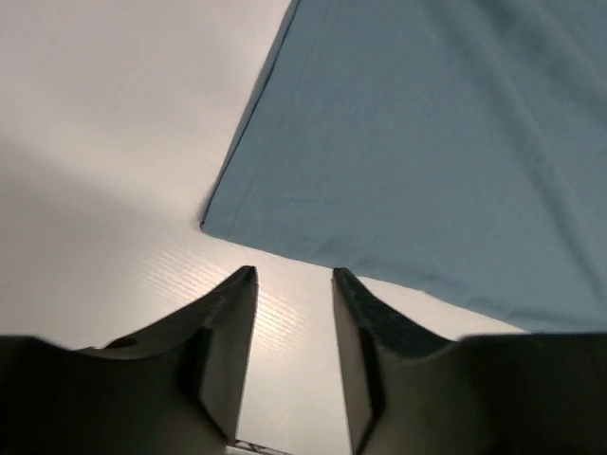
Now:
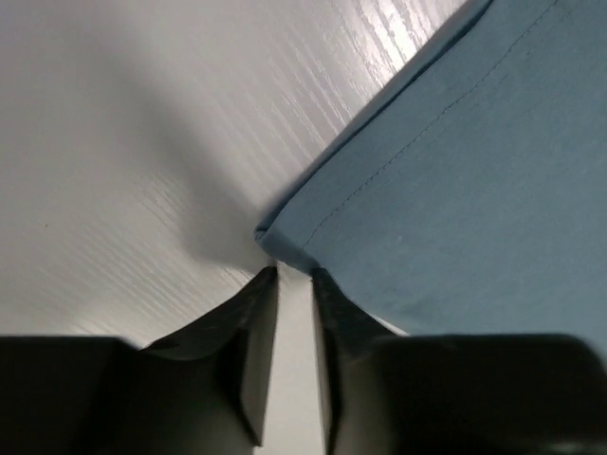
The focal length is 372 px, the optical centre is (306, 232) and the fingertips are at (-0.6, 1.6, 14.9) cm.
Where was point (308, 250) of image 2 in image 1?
[236, 227]
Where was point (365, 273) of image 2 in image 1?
[281, 233]
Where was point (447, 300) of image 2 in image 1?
[347, 236]
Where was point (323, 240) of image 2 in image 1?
[244, 218]
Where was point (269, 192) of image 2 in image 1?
[199, 200]
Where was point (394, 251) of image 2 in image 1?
[293, 214]
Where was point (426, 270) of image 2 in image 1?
[321, 219]
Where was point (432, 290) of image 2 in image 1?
[332, 232]
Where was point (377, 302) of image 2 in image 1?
[298, 251]
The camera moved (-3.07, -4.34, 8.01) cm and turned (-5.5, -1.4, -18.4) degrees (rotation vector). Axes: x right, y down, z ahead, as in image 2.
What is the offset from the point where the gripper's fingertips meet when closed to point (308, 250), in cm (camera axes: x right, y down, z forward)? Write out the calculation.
Match in image 1: (236, 227)
Lens distortion: small
Corrected for the turn = (236, 227) rotated by (5.5, 1.4, 18.4) degrees = (256, 171)
Parallax in y = 171 - 250 = -79 px
Pixels from centre = 171 - 232 = -61 px
Depth = (focal length * move down - pixels from centre * move ahead) / parallax = (372 * (-4.34) - (-61) * 8.01) / (-79) = (-1614.48 - (-488.61)) / (-79) = -1125.87 / (-79) = 14.3 cm
Right of the camera = (x - centre x) * depth / focal length = (308 - 306) * 14.3 / 372 = 0.1 cm
Down from the camera = (y - centre y) * depth / focal length = (250 - 232) * 14.3 / 372 = 0.7 cm
From the fingertips = (right, down, depth) - fingertips = (0.1, 0.7, 14.3) - (-0.6, 1.6, 14.9) = (0.7, -0.9, -0.6) cm
If I closed now, would that point be between the fingertips? maybe
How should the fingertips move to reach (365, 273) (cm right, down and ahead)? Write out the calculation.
Match in image 1: (281, 233)
Lens distortion: small
Corrected for the turn = (281, 233) rotated by (5.5, 1.4, 18.4) degrees = (297, 191)
Parallax in y = 191 - 273 = -82 px
Pixels from centre = 191 - 232 = -41 px
Depth = (focal length * move down - pixels from centre * move ahead) / parallax = (372 * (-4.34) - (-41) * 8.01) / (-82) = (-1614.48 - (-328.41)) / (-82) = -1286.07 / (-82) = 15.7 cm
Right of the camera = (x - centre x) * depth / focal length = (365 - 306) * 15.7 / 372 = 2.5 cm
Down from the camera = (y - centre y) * depth / focal length = (273 - 232) * 15.7 / 372 = 1.7 cm
From the fingertips = (right, down, depth) - fingertips = (2.5, 1.7, 15.7) - (-0.6, 1.6, 14.9) = (3.1, 0.1, 0.8) cm
If I closed now, would that point be between the fingertips? maybe
